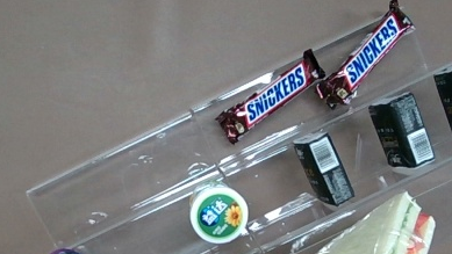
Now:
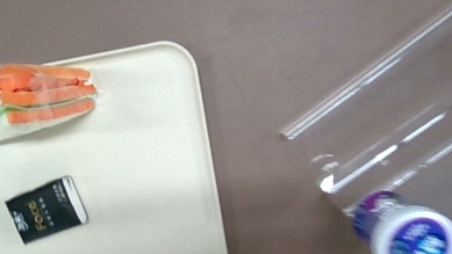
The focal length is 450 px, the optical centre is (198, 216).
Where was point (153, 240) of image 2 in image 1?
out of view
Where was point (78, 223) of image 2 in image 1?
out of view
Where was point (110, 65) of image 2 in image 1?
out of view
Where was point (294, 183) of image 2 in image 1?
[37, 231]
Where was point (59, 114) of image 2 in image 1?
out of view
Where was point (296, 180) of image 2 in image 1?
[39, 228]
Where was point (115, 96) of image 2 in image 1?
out of view
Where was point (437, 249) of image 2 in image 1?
out of view
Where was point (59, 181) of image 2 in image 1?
out of view
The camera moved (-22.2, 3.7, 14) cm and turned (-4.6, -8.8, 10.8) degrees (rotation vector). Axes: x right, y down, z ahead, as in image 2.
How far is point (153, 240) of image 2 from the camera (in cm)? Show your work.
Match in image 1: out of view, so can't triangulate
Estimated depth ≈ 50.8 cm
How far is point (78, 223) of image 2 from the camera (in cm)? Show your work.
Match in image 1: out of view, so can't triangulate
Estimated depth ≈ 48.5 cm
